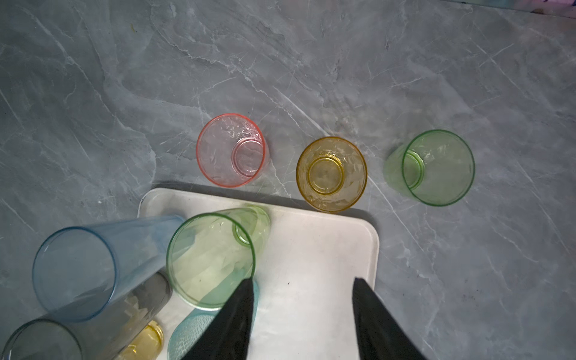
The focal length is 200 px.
fingertip plane to the pale blue tumbler at [123, 248] (cm) = 9
end effector lateral offset to the short green tumbler at [429, 169] (cm; positive means right) = 20
the short green tumbler at [429, 169] ahead of fingertips along the approach axis (cm) = 22
distance from fingertips to the pale tray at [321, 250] (cm) = 24
left or right from the fingertips to the pale blue tumbler at [123, 248] = left
